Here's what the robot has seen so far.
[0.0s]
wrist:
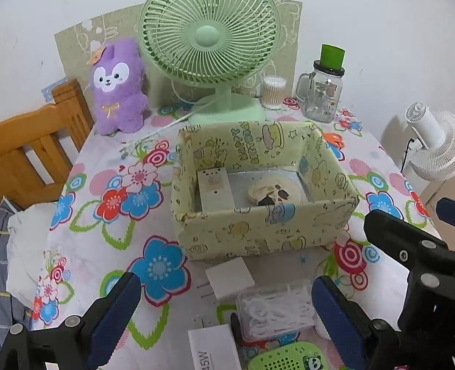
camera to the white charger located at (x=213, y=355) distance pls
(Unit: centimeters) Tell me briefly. Around 17.2 cm.
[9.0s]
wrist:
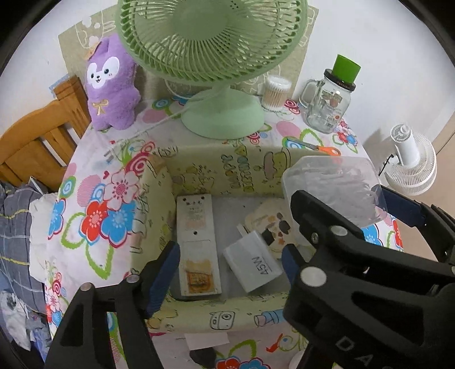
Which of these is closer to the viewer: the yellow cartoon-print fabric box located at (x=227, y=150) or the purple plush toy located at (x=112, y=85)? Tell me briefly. Should be the yellow cartoon-print fabric box.
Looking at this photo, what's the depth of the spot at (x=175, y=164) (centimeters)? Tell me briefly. I'd estimate 17.1 cm.
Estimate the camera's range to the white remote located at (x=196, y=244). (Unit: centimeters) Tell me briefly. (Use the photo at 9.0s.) The white remote located at (x=196, y=244) sits about 18.7 cm away.
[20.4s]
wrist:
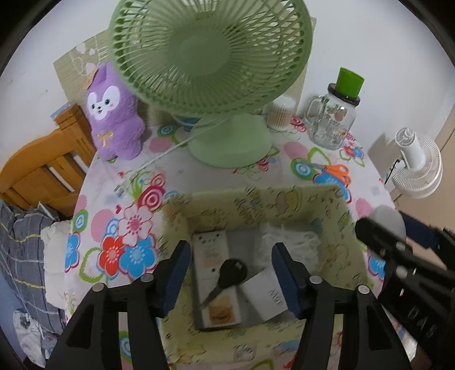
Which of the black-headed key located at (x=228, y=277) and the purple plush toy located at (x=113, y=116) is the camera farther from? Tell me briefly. Probably the purple plush toy.
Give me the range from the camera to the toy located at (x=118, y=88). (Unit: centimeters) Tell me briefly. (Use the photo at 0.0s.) 41.2 cm, roughly.
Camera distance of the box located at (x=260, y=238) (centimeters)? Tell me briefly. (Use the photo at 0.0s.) Approximately 23.4 cm.
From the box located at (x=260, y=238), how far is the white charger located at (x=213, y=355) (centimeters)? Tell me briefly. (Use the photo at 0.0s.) Somewhere around 13.3 cm.
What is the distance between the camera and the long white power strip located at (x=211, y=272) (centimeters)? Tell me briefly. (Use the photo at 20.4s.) Maybe 19.5 cm.
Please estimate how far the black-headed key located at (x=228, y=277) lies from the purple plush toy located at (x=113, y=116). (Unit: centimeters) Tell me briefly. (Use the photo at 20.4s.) Around 33.5 cm, point to point.
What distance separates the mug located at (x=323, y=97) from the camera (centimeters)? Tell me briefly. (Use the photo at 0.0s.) 45.0 cm, roughly.
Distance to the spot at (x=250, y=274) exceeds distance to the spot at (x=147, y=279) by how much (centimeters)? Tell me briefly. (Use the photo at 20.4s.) Something like 12.8 cm.
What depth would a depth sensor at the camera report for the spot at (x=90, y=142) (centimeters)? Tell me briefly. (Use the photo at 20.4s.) Depth: 33.7 cm.
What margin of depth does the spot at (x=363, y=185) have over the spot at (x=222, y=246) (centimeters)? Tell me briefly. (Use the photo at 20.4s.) 8.2 cm behind.
